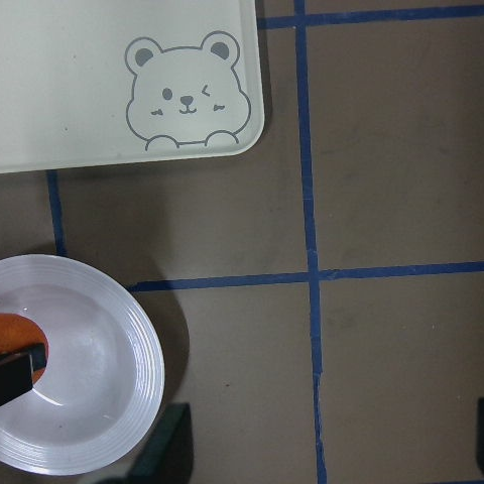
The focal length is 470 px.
What's the approach distance from the fingertips to the white round plate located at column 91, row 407, in cm?
Answer:
30.2
How much lateral travel brings the tool tip in line with the white round plate, in cm? Positive means right.
Answer:
-22.2
